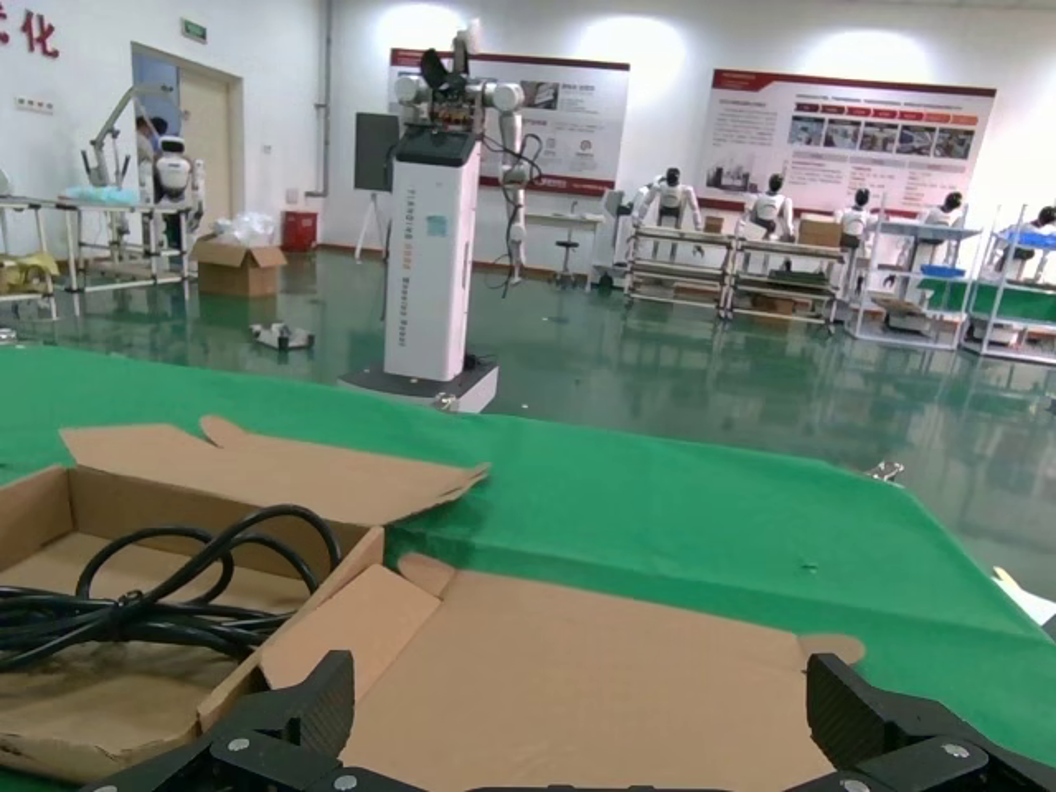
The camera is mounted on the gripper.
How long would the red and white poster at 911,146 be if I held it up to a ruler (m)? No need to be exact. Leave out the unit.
2.48
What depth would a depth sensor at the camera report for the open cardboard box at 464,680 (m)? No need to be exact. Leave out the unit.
0.35
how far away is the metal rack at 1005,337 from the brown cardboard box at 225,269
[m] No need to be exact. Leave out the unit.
6.68
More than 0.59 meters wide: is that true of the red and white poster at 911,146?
yes
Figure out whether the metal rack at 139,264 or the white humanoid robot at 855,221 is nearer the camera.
metal rack
